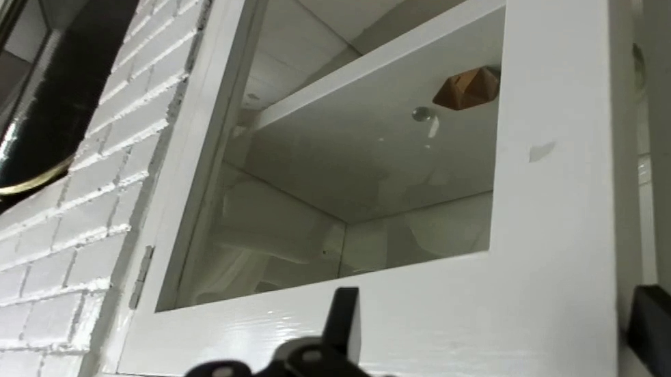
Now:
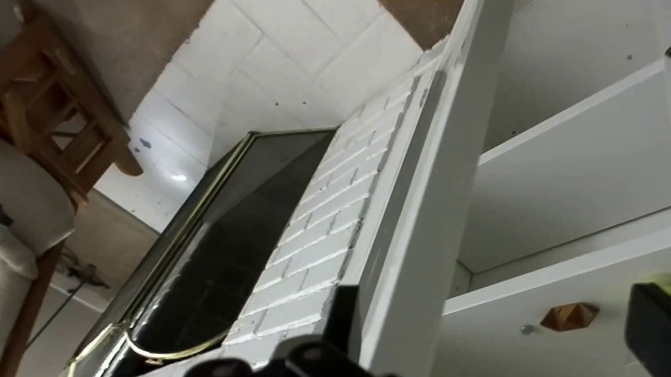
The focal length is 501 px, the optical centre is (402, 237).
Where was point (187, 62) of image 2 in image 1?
out of view
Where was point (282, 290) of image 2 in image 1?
[127, 96]
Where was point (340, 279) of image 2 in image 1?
[189, 72]
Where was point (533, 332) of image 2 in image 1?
[427, 116]
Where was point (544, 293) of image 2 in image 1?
[434, 60]
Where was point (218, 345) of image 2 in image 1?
[65, 172]
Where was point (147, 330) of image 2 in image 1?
[10, 167]
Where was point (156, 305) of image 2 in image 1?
[14, 137]
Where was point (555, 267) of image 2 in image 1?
[449, 16]
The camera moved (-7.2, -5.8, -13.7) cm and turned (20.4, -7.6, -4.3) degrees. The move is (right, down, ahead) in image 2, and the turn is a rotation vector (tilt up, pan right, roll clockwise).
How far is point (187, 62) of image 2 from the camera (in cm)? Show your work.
Match in image 1: out of view, so can't triangulate
Depth ≈ 157.8 cm
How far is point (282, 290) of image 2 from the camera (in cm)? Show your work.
Match in image 1: (127, 96)
Lens distortion: small
Without the rotation = (127, 96) rotated by (-20.4, 7.6, 4.3) degrees = (221, 265)
Shift in x = 221 - 282 = -61 px
Pixels from centre = 221 - 402 = -181 px
Depth = (focal length × move right - pixels from centre × move ahead) / shift = (501 × (-7.2) - (-181) × (-13.7)) / (-61) = (-3607.2 - 2479.7) / (-61) = -6086.9 / (-61) = 99.8 cm
